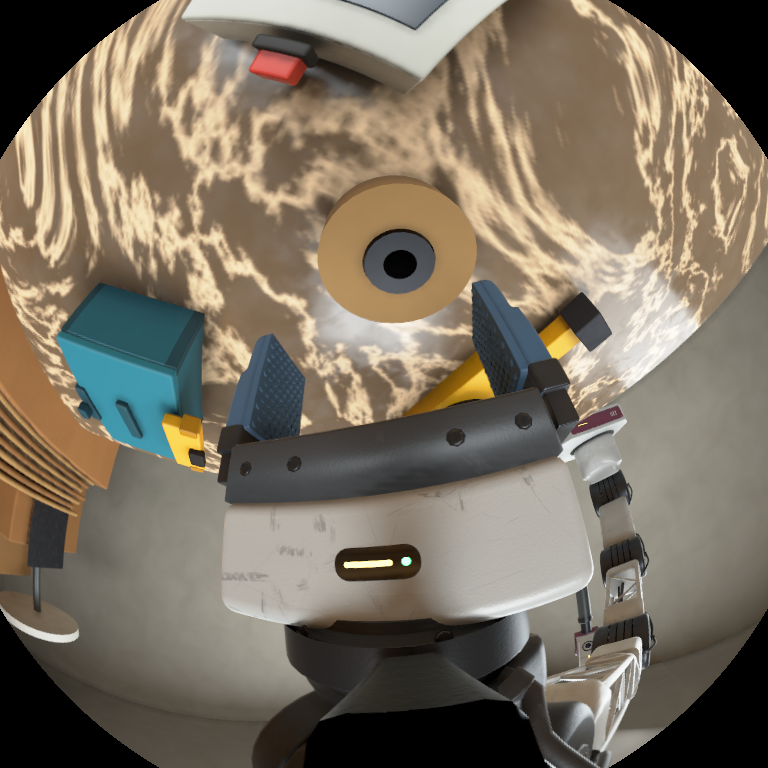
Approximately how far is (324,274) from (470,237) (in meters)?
0.099

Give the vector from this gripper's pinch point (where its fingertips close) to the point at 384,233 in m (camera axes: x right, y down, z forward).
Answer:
(0.004, -0.067, 0.016)

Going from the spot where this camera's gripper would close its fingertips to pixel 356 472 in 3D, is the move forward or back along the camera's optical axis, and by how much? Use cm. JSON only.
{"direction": "back", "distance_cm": 6.6}

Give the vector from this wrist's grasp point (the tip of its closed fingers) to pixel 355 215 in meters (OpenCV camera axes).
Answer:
(-0.013, -0.074, 0.005)

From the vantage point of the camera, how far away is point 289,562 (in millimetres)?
51

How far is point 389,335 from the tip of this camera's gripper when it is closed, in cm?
13.4

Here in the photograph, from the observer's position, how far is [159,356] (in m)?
0.163

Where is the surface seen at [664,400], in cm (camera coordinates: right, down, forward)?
(272.9, 16.1, 157.6)

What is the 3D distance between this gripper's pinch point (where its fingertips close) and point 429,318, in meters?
0.132

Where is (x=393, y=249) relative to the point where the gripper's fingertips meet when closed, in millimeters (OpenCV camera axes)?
(9, -58, 21)

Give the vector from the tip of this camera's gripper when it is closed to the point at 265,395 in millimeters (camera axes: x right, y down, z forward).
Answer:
(-46, 29, -24)

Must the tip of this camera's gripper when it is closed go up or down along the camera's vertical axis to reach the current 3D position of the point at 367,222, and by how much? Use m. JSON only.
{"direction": "up", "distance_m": 0.071}

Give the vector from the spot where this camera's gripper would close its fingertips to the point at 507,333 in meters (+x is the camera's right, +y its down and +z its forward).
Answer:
(0.047, 0.007, -0.043)

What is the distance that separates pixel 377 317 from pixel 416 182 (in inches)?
4.01

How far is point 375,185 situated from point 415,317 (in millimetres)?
103

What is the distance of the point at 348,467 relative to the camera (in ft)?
0.211

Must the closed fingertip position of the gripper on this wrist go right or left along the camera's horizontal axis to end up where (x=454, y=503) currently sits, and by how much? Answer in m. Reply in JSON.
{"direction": "right", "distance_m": 0.019}

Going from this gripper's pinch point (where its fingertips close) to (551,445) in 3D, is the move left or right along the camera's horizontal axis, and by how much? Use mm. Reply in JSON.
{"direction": "right", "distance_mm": 43}

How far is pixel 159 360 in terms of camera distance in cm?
16.1

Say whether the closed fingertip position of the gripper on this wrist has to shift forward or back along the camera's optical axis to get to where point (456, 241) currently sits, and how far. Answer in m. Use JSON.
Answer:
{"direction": "forward", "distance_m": 0.022}
